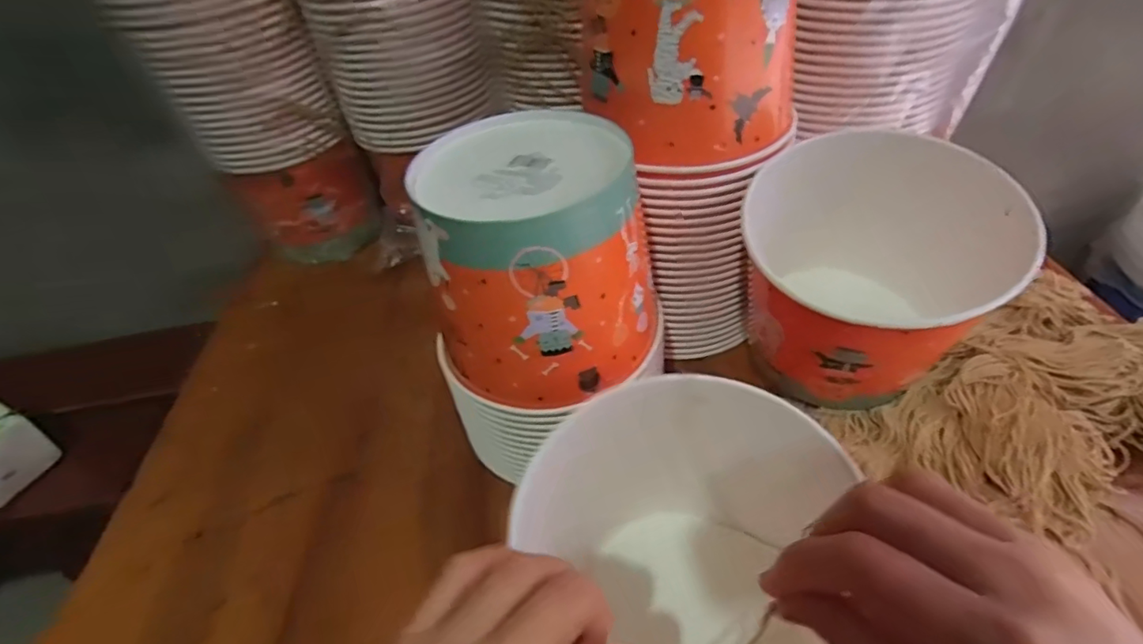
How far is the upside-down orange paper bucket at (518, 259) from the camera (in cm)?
35.4
